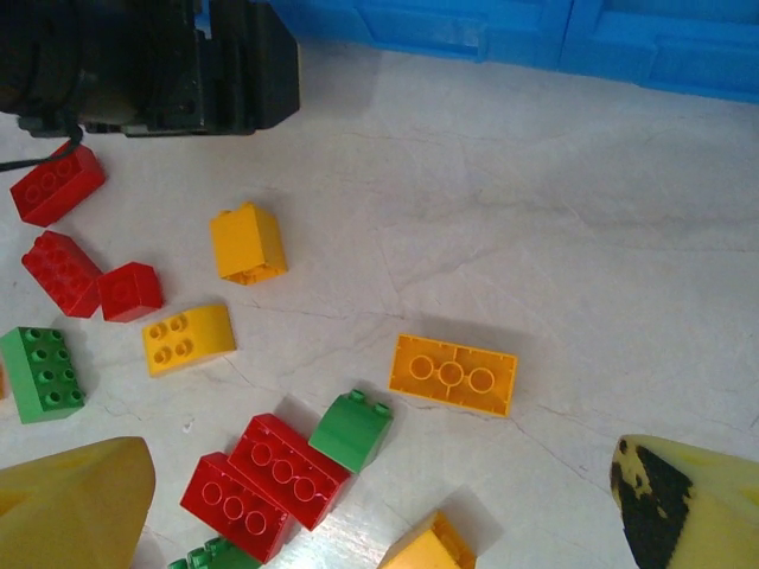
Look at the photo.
Query: Name the horizontal side of the gripper, as seen in the picture, where the green lego at <351, 432> is.
Result: left
Query: Keeping the green brick at <40, 373> where it is, which way must the green lego at <351, 432> be moved to reach it, right or left?
Result: left
Query: i'm wondering: would 0.3 m forward take the fingertips past the green brick at <40, 373>?
Result: yes
